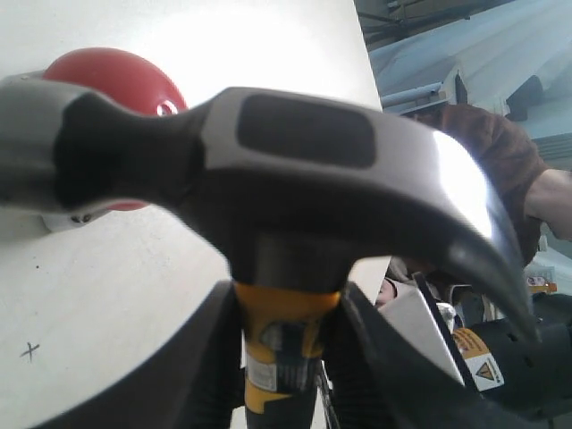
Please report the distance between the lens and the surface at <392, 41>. 204.3 centimetres
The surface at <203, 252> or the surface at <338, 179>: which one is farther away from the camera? the surface at <203, 252>
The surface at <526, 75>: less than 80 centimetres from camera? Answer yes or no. no
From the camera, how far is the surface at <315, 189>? 6.9 centimetres
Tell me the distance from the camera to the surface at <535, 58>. 196.5 centimetres
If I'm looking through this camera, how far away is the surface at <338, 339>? 10.3 centimetres
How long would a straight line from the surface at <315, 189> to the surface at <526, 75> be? 229.4 centimetres
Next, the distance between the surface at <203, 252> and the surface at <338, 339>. 27.2 centimetres
